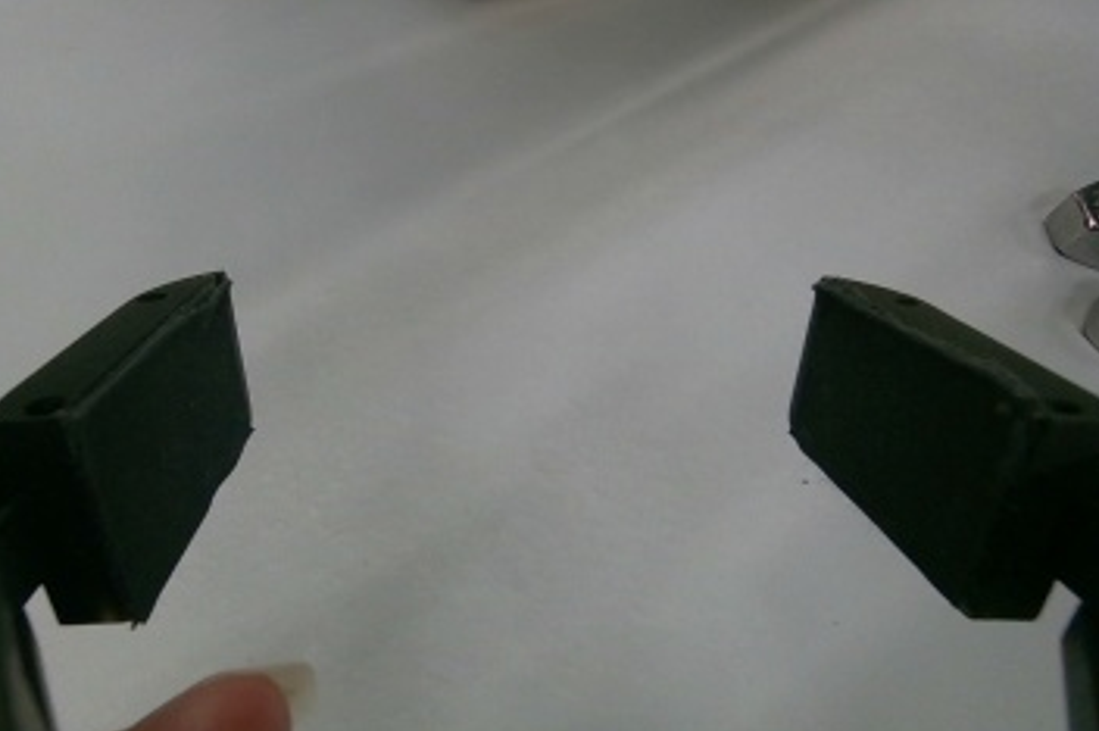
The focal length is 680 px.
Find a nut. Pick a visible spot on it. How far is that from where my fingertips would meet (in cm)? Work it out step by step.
Where the fingertips would meet: at (511, 342), depth ≈ 10.8 cm
Nut: at (1094, 223), depth ≈ 17.6 cm
Ahead = object depth - fingertip depth = 17.6 - 10.8 = 6.8 cm
Right of the fingertips ≈ 15.6 cm
Down from the fingertips ≈ -3.4 cm
Total distance = sqrt(ahead^2 + right^2 + down^2) = sqrt(6.8^2 + 15.6^2 + (-3.4)^2) = 17.4 cm
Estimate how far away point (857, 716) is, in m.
0.135
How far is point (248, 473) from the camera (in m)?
0.164
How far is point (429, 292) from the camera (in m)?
0.188
